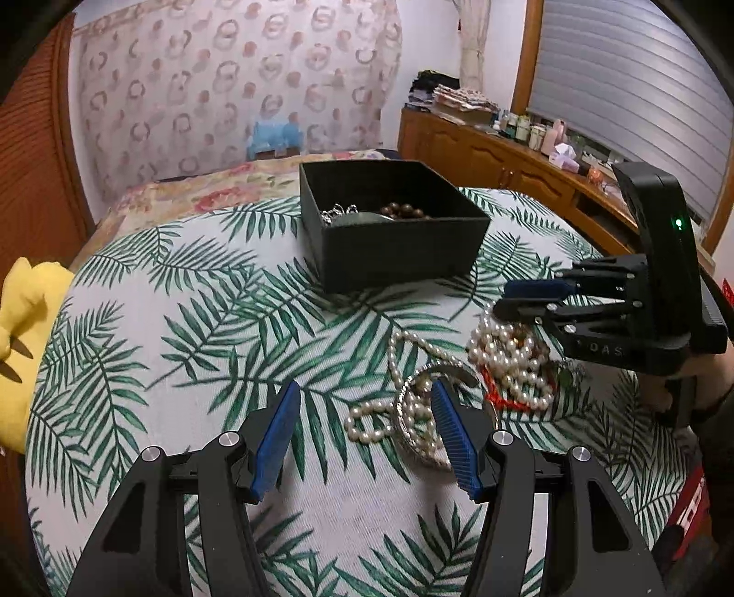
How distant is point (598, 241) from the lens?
86.2 centimetres

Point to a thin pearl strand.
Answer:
(420,413)

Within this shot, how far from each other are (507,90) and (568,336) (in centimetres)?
211.1

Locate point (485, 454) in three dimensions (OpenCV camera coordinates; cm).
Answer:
(3.5, 4.2, 7.1)

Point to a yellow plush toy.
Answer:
[23, 331]

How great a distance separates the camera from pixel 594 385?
163mm

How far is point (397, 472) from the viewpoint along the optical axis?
12.4cm

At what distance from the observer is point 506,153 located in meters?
1.17

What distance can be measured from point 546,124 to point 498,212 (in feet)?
5.70

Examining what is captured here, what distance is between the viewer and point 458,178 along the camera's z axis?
5.107 ft

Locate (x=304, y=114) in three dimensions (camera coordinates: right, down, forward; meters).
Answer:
(-0.435, -1.389, 1.594)

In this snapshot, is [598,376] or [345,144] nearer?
[598,376]

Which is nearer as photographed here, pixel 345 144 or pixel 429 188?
pixel 429 188

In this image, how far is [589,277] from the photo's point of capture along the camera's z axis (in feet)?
0.55

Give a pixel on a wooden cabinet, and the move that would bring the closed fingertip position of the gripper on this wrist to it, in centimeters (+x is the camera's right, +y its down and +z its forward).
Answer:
[505, 161], offset (72.5, -82.7, 106.7)

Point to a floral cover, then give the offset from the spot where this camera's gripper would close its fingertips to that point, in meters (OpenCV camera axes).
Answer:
(220, 188), offset (-0.609, -0.551, 0.854)

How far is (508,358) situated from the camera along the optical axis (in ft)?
0.54

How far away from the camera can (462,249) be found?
8.07 inches

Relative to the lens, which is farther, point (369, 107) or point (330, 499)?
point (369, 107)

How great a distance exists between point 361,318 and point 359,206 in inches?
5.67

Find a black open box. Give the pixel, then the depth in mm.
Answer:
(404, 248), 188 mm

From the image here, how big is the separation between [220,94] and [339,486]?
2.09 meters
